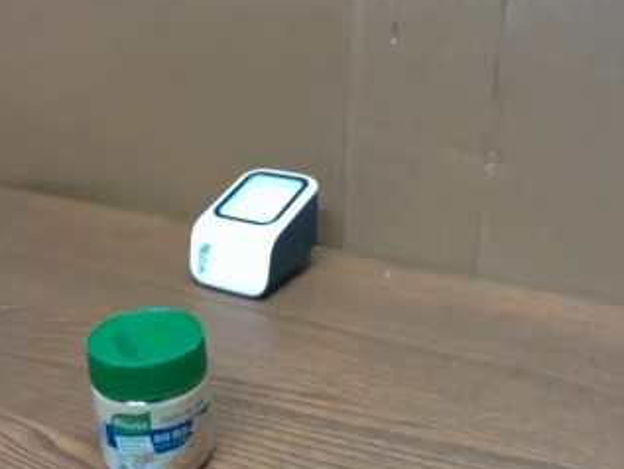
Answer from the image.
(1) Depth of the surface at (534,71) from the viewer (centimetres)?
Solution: ~57 centimetres
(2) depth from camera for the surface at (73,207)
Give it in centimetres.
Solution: ~85 centimetres
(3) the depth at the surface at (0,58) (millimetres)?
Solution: ~924 millimetres
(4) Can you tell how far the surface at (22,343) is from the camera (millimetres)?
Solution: ~512 millimetres
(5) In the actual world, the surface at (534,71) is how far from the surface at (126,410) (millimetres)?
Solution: ~444 millimetres
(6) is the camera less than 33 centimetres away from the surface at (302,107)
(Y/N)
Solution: N
